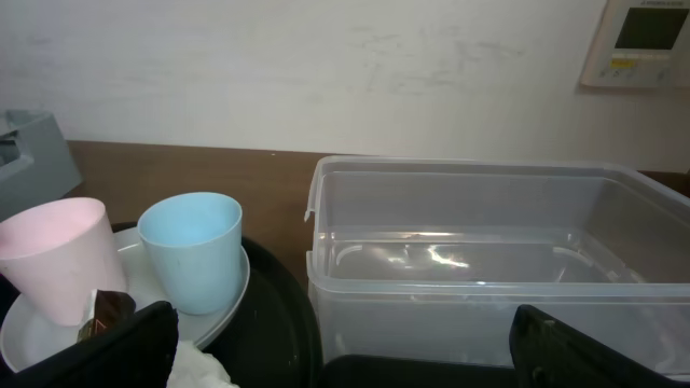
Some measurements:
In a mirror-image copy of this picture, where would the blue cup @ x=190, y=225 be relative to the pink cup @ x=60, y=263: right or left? left
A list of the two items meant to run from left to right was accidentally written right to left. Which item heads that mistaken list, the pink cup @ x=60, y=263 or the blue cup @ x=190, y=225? the blue cup
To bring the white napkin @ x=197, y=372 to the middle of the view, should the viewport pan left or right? left
